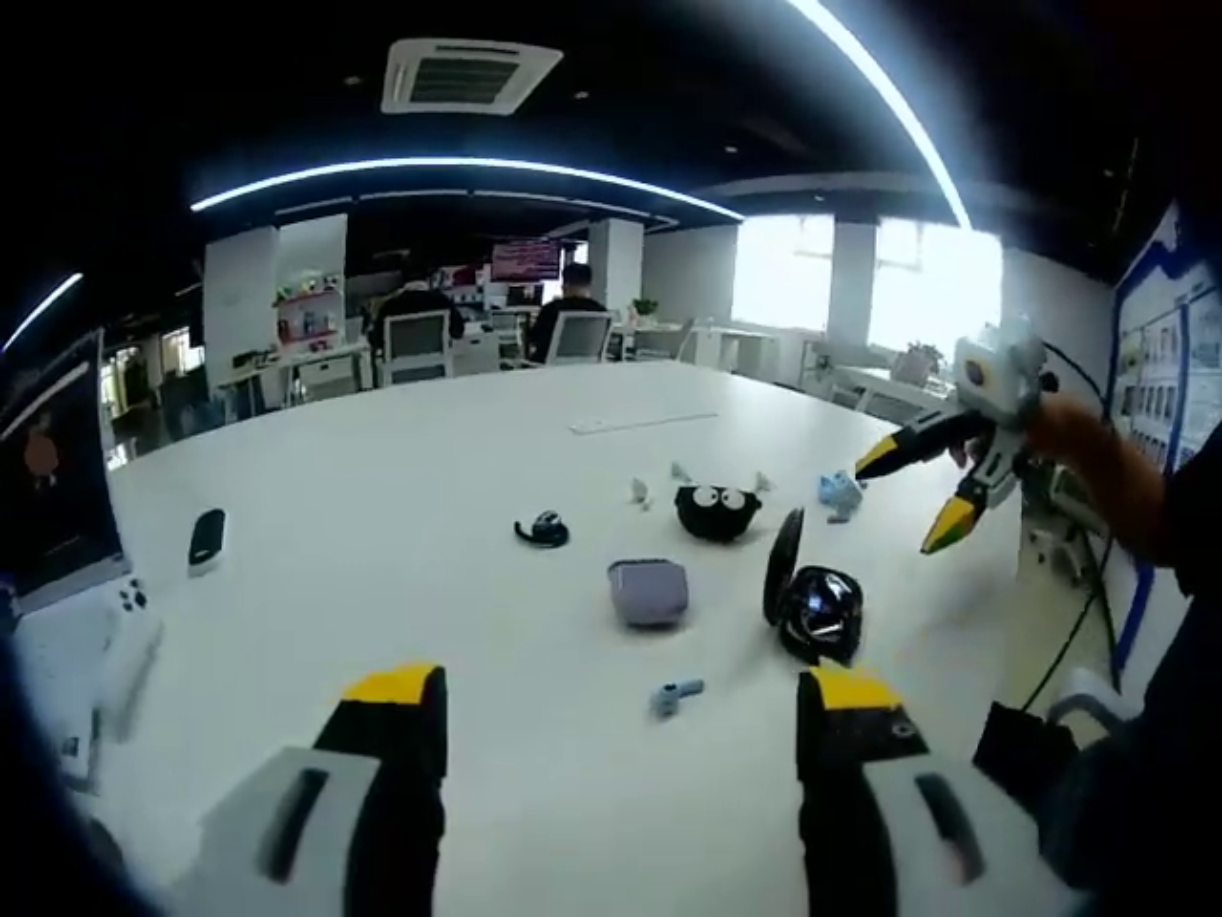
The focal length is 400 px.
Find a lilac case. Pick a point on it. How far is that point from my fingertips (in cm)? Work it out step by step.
Where the fingertips would meet: pixel (613, 639), depth ≈ 12.4 cm
Lilac case: pixel (648, 589), depth ≈ 23.8 cm
Forward = object depth − fingertip depth = 23.8 − 12.4 = 11.4 cm
Right of the fingertips ≈ 1.9 cm
Down from the fingertips ≈ 1.3 cm
Straight-line distance = √(forward² + right² + down²) = √(11.4² + 1.9² + 1.3²) = 11.6 cm
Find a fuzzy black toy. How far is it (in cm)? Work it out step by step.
Position in the image: (716, 511)
Edges: (675, 505), (752, 520)
Size in the image = √((752 − 675)² + (520 − 505)²) = 78 px
Actual size ≈ 6.7 cm
Distance from the camera = focal length × actual size ÷ size in the image = 400 × 6.7 ÷ 78 = 34.4 cm
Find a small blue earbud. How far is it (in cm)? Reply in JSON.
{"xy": [674, 696], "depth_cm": 18.1}
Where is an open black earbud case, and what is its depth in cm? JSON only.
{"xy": [816, 604], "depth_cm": 23.3}
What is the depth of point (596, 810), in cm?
13.1
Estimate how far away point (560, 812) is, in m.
0.129
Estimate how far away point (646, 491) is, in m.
0.394
